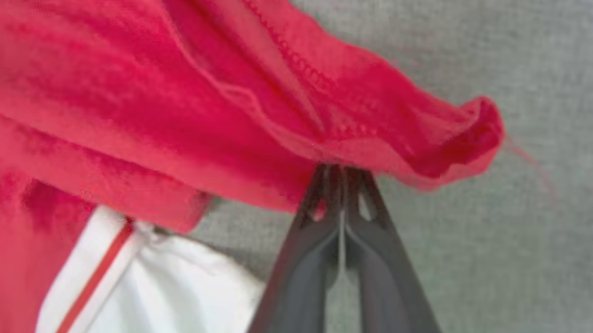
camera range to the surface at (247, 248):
14 cm
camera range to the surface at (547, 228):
13 cm
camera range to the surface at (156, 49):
13 cm
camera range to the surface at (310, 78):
13 cm
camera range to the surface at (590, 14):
12 cm
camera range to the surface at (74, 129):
13 cm
